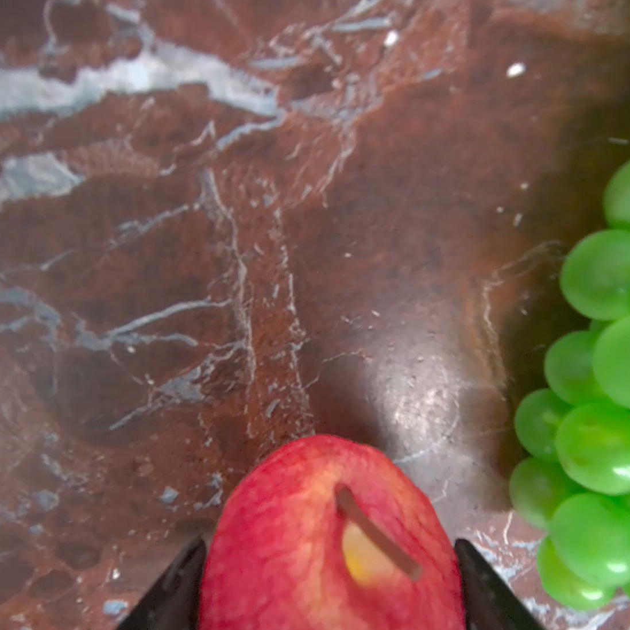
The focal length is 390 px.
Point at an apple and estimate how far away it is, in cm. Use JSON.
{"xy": [317, 612], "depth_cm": 6.6}
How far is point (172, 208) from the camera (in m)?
0.086
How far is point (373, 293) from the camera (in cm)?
9.9
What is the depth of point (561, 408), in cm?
9.9
